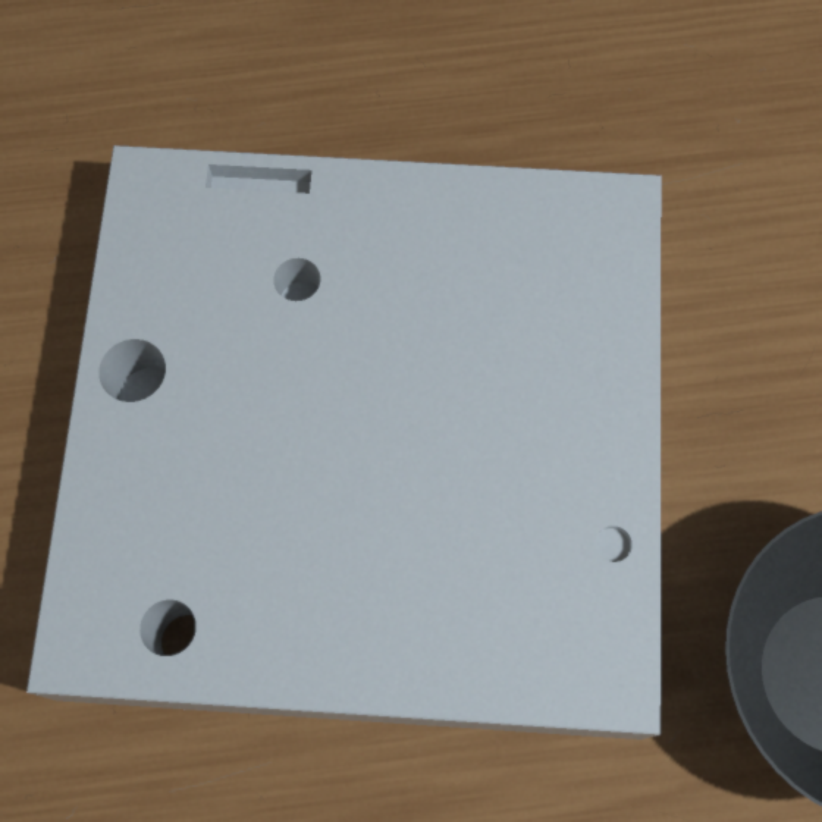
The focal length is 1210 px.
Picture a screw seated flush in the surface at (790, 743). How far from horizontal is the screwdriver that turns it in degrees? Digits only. 30
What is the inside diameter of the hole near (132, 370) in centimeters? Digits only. 2
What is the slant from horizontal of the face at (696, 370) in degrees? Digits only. 0
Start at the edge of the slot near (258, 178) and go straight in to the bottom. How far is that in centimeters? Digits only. 1
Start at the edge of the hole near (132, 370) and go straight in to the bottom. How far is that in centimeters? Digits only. 3
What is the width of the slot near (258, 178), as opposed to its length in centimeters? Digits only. 1
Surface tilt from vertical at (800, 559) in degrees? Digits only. 27
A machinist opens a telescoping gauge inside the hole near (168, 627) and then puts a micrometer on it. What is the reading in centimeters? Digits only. 2
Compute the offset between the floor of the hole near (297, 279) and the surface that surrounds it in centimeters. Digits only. 2
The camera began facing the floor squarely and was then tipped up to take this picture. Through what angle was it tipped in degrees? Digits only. 18
